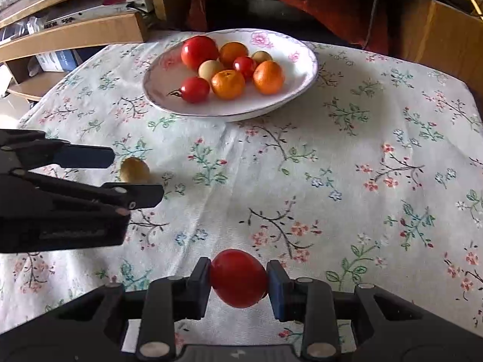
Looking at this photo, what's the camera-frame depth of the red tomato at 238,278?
12.7 centimetres
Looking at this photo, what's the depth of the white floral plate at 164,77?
29.1 centimetres
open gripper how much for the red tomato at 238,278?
3.0 centimetres
